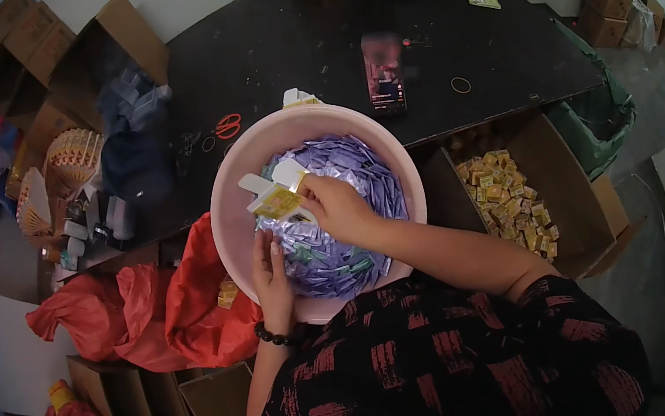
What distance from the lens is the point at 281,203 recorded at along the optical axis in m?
0.394

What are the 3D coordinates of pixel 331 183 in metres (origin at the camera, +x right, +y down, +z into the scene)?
(-0.001, -0.033, 0.351)

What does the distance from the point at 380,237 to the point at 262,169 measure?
29.0 cm

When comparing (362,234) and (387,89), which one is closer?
(362,234)

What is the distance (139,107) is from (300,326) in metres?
0.834

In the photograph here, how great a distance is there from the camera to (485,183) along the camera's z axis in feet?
2.475

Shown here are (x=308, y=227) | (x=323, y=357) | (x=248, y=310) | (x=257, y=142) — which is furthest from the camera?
(x=248, y=310)

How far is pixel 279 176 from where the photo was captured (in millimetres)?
494

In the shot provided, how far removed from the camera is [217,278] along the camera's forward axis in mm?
674

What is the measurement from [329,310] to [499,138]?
782 mm

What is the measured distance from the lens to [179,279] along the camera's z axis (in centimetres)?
53.6

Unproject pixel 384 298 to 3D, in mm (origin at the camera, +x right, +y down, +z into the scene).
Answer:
(66, 119, 332)

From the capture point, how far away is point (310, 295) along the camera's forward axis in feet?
1.521

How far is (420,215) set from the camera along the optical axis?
38.3 centimetres

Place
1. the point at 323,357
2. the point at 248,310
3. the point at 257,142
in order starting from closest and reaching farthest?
the point at 323,357 → the point at 257,142 → the point at 248,310

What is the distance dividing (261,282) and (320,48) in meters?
0.610

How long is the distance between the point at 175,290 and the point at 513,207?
0.988 meters

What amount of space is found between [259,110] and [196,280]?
1.489ft

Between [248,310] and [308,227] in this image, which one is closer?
[308,227]

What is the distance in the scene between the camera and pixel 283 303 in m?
0.357

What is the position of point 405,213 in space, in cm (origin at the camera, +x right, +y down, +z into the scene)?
(11.7, 1.0, 42.3)

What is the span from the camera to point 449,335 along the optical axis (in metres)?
0.208

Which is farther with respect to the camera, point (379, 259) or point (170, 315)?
point (170, 315)
